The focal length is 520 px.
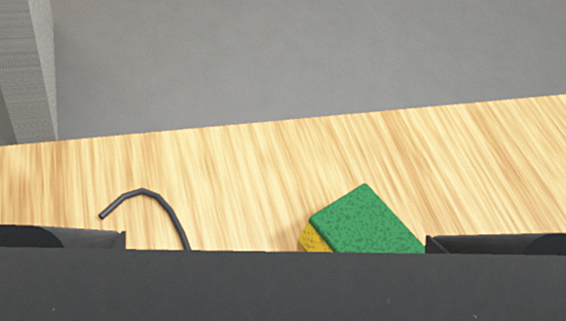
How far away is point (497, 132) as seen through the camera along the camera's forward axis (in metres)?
0.490

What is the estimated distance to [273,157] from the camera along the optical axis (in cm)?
41.6

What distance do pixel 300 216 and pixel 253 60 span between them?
4.171ft

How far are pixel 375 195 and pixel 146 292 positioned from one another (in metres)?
0.314

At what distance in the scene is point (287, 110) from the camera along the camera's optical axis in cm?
152.1

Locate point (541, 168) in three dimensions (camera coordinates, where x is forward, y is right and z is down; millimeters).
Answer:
(476, 224, 6)

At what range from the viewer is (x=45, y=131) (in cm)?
118.1

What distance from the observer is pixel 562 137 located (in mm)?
505

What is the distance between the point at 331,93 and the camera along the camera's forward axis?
160.2 centimetres

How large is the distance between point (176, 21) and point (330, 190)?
4.474 feet

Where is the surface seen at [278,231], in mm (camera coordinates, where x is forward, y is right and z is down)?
(379, -4, 51)

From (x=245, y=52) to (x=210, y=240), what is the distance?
52.07 inches

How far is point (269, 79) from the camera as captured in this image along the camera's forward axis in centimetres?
157.7

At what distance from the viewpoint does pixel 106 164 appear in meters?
0.377

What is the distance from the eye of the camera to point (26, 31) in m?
0.935

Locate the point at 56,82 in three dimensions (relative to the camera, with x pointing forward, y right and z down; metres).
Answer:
(1.388, -0.632, -0.217)
